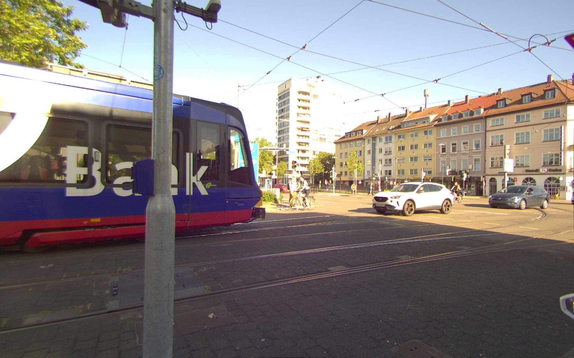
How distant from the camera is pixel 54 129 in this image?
538 cm

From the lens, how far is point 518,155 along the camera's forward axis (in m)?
50.5

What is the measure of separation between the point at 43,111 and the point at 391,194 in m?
12.3

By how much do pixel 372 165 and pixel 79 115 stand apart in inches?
3035

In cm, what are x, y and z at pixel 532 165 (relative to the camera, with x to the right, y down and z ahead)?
(4002, -248, 4847)

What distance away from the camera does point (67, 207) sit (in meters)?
5.47

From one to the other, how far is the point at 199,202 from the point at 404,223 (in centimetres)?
676

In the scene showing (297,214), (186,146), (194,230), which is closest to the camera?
(194,230)

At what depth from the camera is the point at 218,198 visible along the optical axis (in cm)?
720

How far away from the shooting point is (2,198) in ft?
16.3

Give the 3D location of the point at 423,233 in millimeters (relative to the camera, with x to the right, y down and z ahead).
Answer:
(3590, 1351, 7894)

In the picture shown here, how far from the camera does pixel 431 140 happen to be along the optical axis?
6413cm

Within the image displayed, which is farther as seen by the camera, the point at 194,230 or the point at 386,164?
the point at 386,164

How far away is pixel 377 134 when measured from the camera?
77.4 meters

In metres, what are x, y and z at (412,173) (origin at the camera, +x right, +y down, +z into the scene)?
(28.55, -1.69, 68.05)

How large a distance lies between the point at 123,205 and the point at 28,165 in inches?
64.7

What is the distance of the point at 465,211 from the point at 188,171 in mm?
13573

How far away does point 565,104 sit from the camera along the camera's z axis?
147 feet

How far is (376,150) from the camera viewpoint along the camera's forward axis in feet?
254

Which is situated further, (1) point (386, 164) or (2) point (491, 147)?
(1) point (386, 164)

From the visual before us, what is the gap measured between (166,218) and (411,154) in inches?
2745

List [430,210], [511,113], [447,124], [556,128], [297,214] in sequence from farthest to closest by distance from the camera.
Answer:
[447,124] > [511,113] > [556,128] > [430,210] > [297,214]
